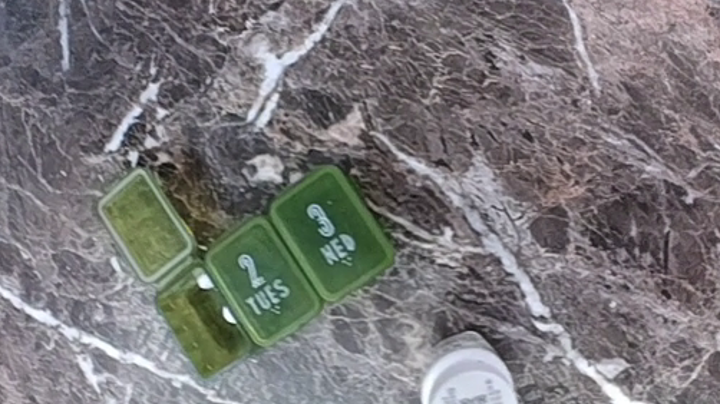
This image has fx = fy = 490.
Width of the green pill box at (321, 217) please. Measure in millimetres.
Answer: I'd say 28 mm.
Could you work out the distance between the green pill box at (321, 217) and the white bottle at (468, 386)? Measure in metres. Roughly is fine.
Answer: 0.07 m or so.
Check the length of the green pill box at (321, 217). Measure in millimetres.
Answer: I make the green pill box at (321, 217) about 40 mm.
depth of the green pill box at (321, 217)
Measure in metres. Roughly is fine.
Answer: The green pill box at (321, 217) sits about 0.16 m away.
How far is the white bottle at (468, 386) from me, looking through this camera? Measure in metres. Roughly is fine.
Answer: Its depth is about 0.13 m.
